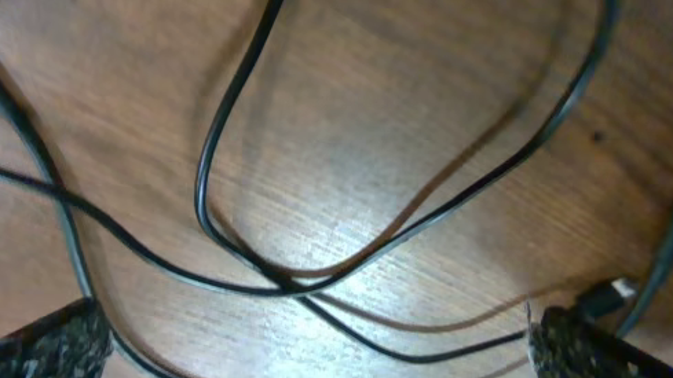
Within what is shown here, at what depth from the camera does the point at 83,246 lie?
15.3 cm

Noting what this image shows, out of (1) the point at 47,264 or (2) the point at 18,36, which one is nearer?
(2) the point at 18,36

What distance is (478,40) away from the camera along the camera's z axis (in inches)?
4.96

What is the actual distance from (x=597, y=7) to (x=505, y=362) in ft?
0.53

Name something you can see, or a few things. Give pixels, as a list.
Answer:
- cables (282, 281)

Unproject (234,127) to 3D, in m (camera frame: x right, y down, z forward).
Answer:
(-0.031, -0.019, 0.133)

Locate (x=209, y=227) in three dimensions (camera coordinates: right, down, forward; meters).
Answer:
(-0.043, 0.013, 0.151)

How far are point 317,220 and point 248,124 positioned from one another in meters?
0.04

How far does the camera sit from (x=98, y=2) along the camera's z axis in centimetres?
11.0

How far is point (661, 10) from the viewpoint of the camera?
126 mm

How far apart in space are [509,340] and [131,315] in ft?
0.53

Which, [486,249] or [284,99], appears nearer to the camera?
[284,99]

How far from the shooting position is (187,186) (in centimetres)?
14.3

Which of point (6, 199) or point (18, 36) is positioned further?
point (6, 199)

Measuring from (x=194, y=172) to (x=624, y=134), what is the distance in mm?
142

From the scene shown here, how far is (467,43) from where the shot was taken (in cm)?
12.6

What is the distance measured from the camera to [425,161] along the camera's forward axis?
0.482 ft

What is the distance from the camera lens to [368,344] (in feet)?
0.64
